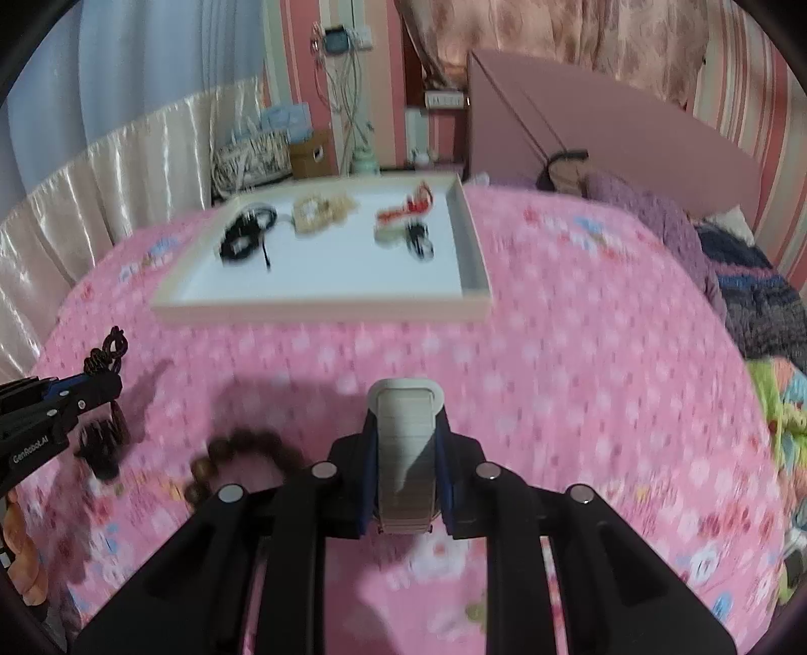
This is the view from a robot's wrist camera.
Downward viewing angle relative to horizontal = 49 deg
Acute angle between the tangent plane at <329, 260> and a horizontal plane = 1 deg
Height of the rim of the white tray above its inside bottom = 3.1 cm
